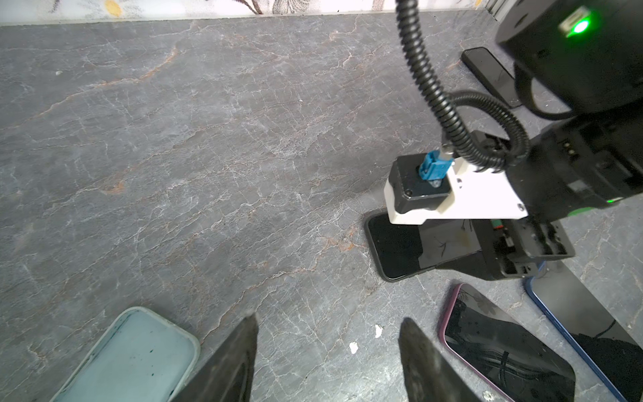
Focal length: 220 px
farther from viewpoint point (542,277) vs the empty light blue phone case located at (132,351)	point (542,277)
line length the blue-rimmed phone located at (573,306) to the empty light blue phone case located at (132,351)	47.2cm
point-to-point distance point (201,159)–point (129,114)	10.7cm
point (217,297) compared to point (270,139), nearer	point (217,297)
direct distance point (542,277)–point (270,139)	38.3cm
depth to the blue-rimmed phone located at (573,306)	27.4cm
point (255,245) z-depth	24.1cm
